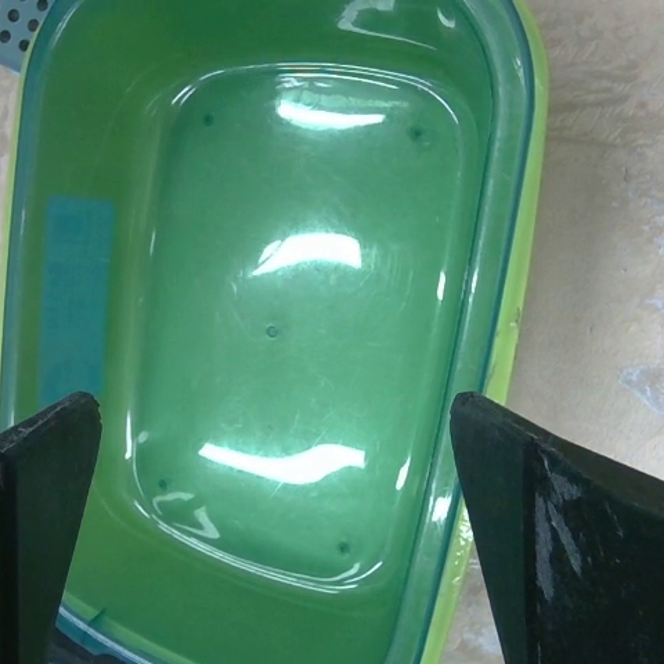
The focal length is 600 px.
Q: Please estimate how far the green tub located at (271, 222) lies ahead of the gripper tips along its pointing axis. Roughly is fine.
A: approx. 20 cm
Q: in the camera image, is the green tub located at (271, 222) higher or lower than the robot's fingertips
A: higher
